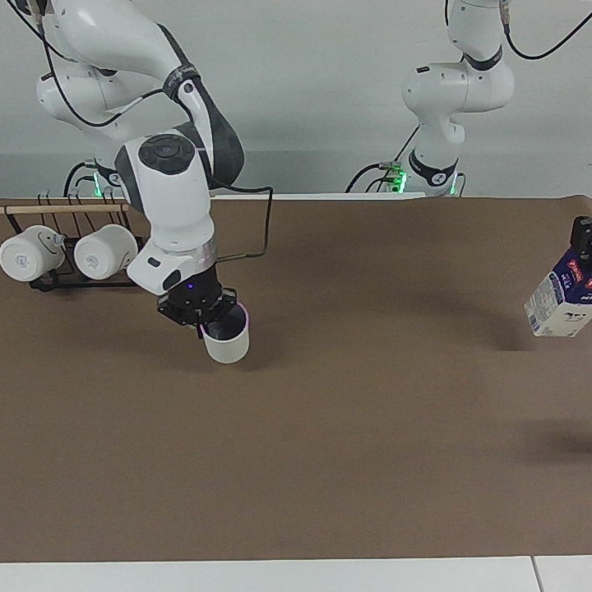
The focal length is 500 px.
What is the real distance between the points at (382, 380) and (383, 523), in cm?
25.6
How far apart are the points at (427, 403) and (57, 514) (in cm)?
66.5
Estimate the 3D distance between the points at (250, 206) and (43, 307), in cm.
51.9
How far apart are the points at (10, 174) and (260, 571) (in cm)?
177.0
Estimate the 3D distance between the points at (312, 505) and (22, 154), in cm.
166.6
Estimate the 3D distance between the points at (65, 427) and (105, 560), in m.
0.241
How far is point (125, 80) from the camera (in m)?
1.092
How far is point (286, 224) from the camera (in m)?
1.204
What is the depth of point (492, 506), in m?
0.835
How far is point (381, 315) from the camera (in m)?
1.054
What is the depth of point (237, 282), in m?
1.100
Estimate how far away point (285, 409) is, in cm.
92.5
